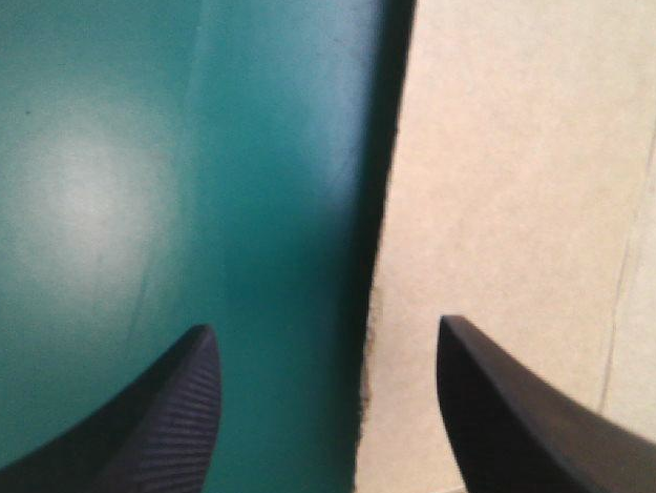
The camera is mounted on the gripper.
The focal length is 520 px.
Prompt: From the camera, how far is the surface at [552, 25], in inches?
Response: 7.0 inches

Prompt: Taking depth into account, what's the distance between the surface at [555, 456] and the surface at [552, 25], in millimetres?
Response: 157 millimetres

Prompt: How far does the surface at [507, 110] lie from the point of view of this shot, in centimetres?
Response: 18.0 centimetres

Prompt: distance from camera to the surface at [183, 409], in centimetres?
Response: 9.3 centimetres

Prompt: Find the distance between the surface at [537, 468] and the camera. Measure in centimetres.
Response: 7.1 centimetres

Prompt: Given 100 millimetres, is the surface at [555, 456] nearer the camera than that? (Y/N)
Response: Y

